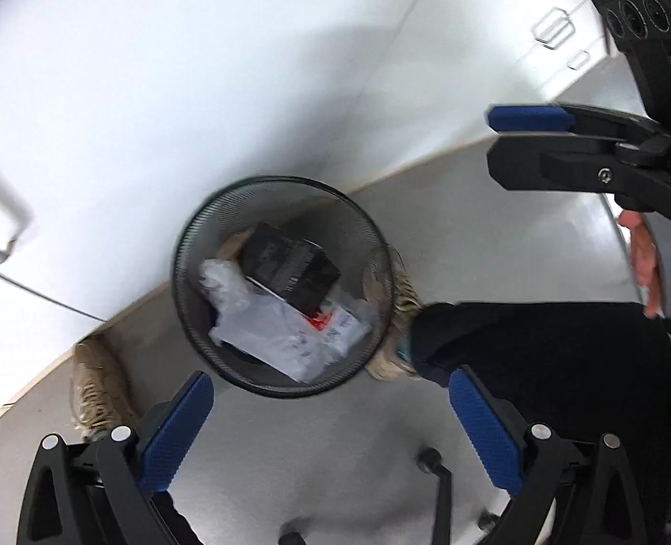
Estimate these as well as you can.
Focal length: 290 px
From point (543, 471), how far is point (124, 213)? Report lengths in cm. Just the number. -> 32.9
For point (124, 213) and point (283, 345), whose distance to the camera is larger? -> point (283, 345)
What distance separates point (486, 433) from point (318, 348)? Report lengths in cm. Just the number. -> 31.3
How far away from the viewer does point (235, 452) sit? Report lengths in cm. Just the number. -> 45.5
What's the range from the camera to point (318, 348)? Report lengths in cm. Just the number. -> 38.0
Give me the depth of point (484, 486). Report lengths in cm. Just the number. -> 58.0
